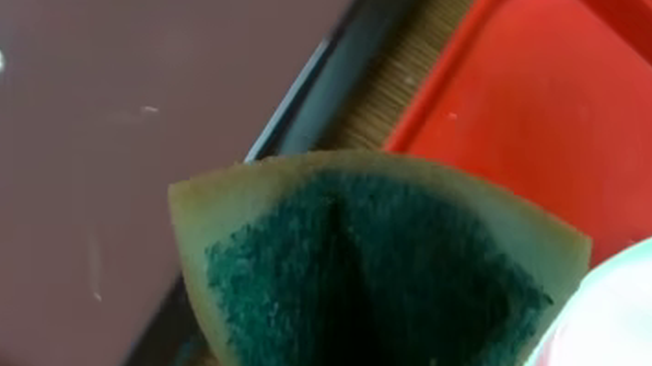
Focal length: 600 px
Of the pair pixel (146, 341) and the green sponge at (371, 304), the one farther out is pixel (146, 341).
When pixel (501, 300) and pixel (271, 113) are compared by camera distance, the farther is pixel (271, 113).
Of pixel (437, 256) and pixel (109, 240), the one farther from the camera is pixel (109, 240).
The distance between the camera and pixel (13, 142) comes out to 20.3 cm.
The z-distance from the camera to pixel (163, 225) is 21.5 cm.
Pixel (501, 300) lies at a distance from the green sponge at (371, 304) of about 1.6 cm.
